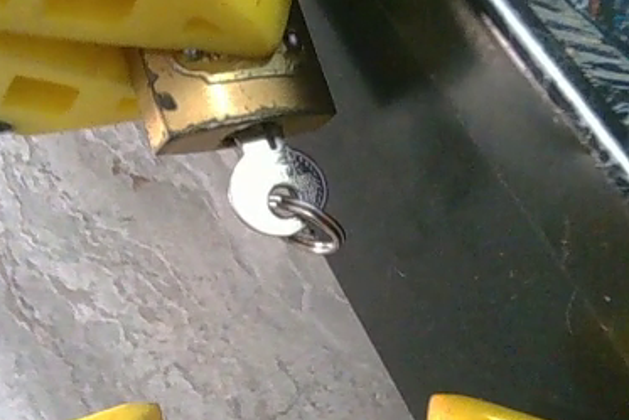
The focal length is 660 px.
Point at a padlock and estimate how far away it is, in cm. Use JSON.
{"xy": [199, 98], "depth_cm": 9.3}
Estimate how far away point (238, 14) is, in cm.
8.7
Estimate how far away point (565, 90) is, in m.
0.074
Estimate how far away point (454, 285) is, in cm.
11.4
